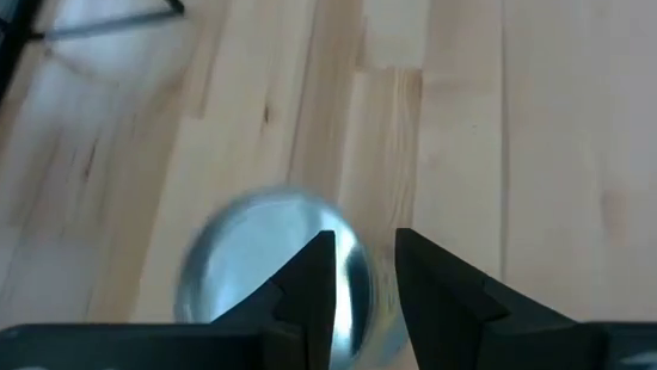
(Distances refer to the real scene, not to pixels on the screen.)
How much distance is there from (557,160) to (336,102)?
4.88 inches

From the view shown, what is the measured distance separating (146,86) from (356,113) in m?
0.178

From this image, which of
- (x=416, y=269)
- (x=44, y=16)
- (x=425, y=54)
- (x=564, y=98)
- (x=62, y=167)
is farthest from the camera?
(x=44, y=16)

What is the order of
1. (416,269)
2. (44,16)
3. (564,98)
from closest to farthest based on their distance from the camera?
1. (416,269)
2. (564,98)
3. (44,16)

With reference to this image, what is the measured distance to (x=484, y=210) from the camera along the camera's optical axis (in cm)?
19.1

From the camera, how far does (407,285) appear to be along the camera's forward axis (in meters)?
0.092

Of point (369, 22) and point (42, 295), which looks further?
point (42, 295)

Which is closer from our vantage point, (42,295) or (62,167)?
(42,295)

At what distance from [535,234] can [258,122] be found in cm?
17.3

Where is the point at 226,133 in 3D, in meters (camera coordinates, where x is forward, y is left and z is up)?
(0.260, 0.069, 0.035)

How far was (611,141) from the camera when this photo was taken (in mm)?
180

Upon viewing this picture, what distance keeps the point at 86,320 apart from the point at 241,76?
193 millimetres

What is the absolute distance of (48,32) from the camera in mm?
368

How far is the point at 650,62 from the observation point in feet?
0.604

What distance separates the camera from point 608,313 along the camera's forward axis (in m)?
0.163

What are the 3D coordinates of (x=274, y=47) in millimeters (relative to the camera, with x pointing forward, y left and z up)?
(267, 38, 96)

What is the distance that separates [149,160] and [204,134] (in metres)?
0.047

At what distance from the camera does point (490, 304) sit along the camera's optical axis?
64 millimetres

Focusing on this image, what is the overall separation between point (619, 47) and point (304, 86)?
17.1 centimetres

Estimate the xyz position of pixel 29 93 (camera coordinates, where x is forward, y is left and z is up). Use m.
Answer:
(0.350, 0.276, 0.084)

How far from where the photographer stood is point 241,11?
0.288 metres

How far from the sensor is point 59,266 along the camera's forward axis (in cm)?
27.6

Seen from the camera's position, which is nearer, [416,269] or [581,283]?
[416,269]
